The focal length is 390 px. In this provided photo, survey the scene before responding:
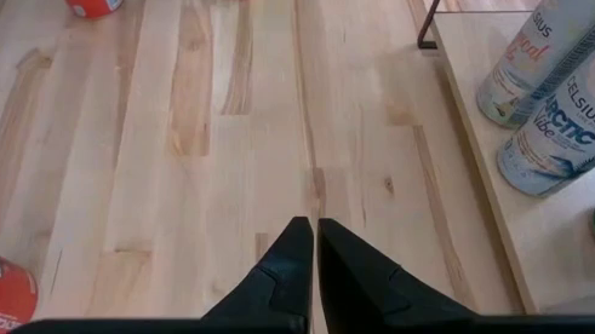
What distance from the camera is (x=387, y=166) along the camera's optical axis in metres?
0.389

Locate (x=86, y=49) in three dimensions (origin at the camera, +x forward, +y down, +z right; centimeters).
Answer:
(43.8, -13.4, -24.0)

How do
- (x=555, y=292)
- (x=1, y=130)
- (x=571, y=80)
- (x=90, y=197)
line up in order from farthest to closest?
(x=1, y=130) → (x=90, y=197) → (x=555, y=292) → (x=571, y=80)

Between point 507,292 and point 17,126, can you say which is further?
point 17,126

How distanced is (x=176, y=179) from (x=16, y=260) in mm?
148

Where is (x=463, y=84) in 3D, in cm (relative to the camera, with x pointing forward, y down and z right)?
(38.7, -8.1, 16.1)

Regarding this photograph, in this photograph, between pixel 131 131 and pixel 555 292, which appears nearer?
pixel 555 292

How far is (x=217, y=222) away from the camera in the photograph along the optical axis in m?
0.350

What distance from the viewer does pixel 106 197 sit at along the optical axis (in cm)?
35.3

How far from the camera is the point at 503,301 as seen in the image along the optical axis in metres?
0.331

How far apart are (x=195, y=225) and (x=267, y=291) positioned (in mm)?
296

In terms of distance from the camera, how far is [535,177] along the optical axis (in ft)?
1.007

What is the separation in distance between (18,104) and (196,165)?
20.3 centimetres

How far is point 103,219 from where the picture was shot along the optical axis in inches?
13.53

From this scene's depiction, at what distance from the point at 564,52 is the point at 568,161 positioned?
3.02 inches

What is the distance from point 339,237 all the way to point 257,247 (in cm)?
26.1

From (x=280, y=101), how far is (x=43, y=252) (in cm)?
26.2

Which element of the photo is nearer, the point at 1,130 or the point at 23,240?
the point at 23,240

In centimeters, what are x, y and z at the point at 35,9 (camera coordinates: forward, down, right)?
(46.5, -19.2, -31.8)

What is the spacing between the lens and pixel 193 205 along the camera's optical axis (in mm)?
356

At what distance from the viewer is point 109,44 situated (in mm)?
445

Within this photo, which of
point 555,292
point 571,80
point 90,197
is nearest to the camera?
point 571,80

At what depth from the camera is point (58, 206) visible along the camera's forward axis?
34.6 cm
